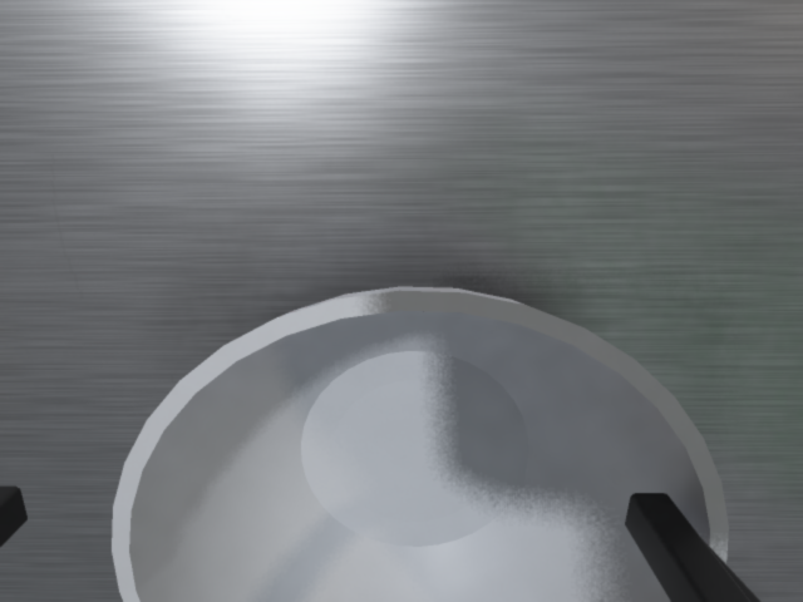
The remaining forward travel before the fingers are even with pixel (220, 227) is 4 cm.
The remaining forward travel before the fingers are even with the bowl at (408, 462) is 3 cm.
The remaining forward travel before the fingers are even with pixel (385, 600) is 2 cm.
Seen from the camera, pixel (476, 319) lies at a depth of 9 cm.
The lateral offset of pixel (385, 600) from the gripper fingertips is 1 cm to the right.
